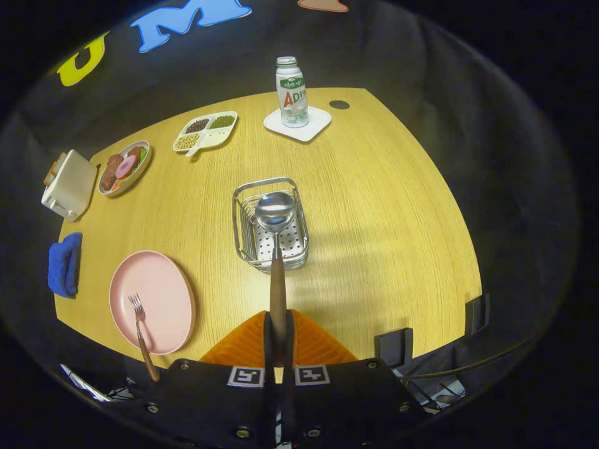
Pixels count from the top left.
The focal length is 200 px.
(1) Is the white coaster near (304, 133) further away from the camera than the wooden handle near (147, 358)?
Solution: yes
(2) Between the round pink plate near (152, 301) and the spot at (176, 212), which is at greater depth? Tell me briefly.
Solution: Looks like the spot at (176, 212).
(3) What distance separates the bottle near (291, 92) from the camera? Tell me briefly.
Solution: Its depth is about 31.5 centimetres.
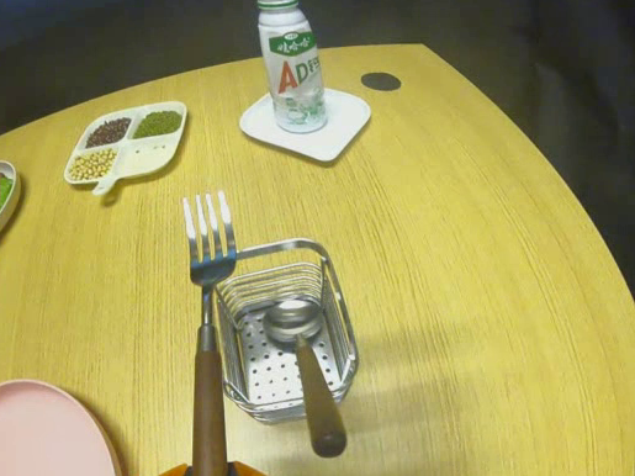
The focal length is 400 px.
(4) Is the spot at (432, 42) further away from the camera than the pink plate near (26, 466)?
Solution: yes
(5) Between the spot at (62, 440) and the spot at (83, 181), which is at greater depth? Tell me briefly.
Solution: Looks like the spot at (83, 181).
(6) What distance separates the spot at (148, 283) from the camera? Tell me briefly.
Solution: Its depth is about 35.1 centimetres.
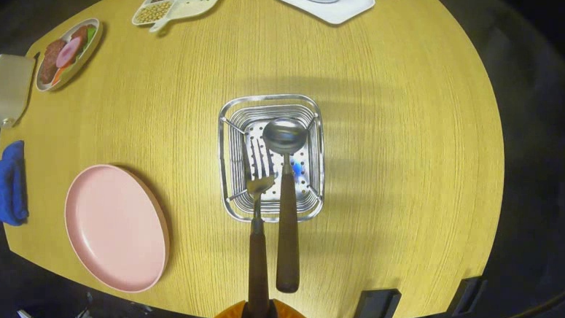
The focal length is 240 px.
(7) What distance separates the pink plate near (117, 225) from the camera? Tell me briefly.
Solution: Its depth is about 27.9 centimetres.
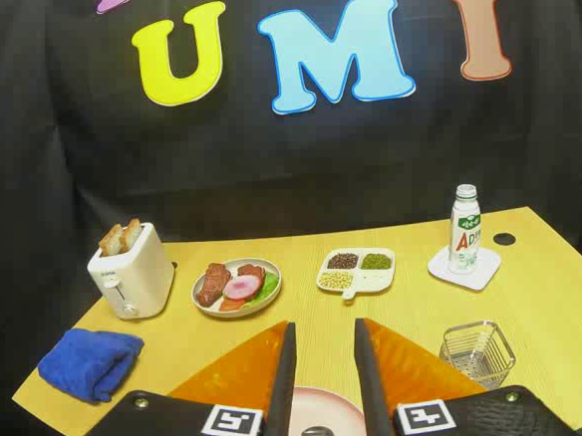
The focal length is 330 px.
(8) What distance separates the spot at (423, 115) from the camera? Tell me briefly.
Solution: Its depth is about 74.1 centimetres.
